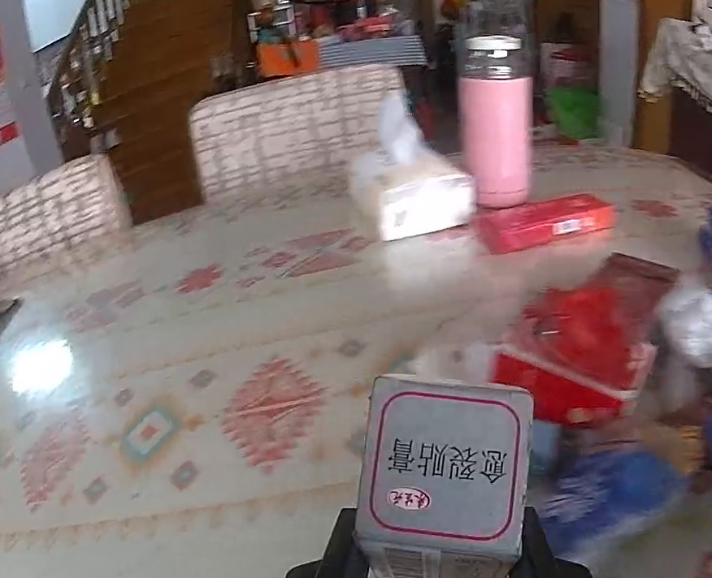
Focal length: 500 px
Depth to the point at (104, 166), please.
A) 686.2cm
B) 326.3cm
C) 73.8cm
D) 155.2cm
C) 73.8cm
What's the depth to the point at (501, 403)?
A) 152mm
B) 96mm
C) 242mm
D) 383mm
B) 96mm
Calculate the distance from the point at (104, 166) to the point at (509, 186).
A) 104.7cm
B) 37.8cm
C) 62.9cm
C) 62.9cm
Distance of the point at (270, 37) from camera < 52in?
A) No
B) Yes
A) No
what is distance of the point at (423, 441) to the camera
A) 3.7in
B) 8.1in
A) 3.7in
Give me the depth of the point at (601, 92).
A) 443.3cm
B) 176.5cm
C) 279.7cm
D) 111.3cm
C) 279.7cm
